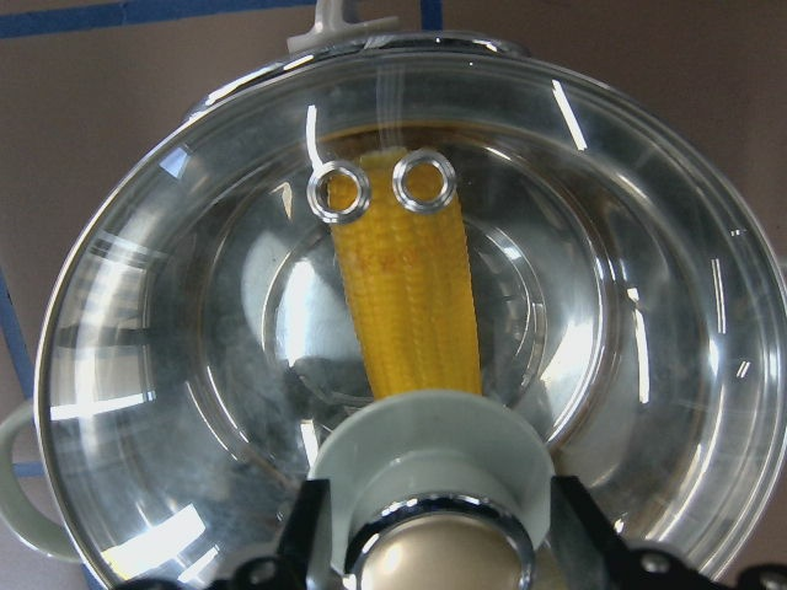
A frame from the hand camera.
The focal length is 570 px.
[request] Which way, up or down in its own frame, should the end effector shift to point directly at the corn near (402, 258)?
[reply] Up.
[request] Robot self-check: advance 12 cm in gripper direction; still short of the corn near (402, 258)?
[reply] No.
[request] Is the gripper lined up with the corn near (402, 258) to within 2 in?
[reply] No.
